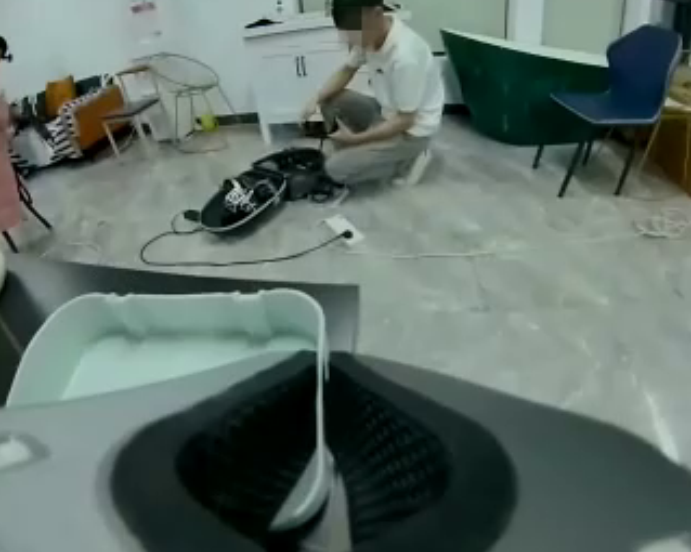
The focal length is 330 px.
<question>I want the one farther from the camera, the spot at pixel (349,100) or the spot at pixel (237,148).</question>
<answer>spot at pixel (237,148)</answer>
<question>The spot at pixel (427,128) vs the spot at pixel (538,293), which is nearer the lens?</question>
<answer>spot at pixel (538,293)</answer>
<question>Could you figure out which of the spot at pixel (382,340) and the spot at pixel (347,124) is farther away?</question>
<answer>spot at pixel (347,124)</answer>
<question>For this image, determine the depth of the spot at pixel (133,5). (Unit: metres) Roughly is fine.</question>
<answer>1.6</answer>
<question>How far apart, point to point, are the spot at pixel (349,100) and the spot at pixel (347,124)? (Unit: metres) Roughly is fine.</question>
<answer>0.1</answer>
